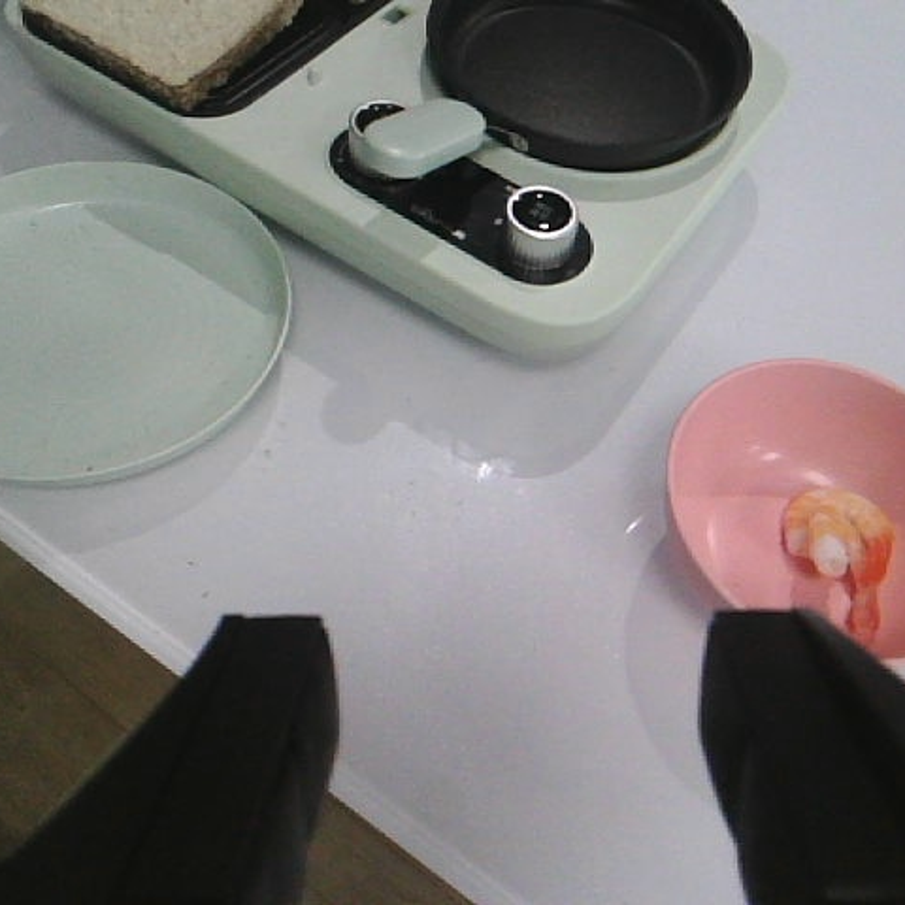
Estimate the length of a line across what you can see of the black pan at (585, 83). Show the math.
True size: about 15.0 cm
Edges: (442, 85), (745, 85)
Size in pixels = 745 - 442 = 303 px
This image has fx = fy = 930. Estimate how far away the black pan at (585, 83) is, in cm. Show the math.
Distance = focal length * true size / size in pixels = 930 * 15.0 / 303 = 46.0 cm
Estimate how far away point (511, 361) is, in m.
0.454
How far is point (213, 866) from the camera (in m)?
0.076
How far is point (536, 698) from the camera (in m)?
0.369
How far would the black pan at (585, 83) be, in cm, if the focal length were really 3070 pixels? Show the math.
Distance = focal length * true size / size in pixels = 3070 * 15.0 / 303 = 152.0 cm
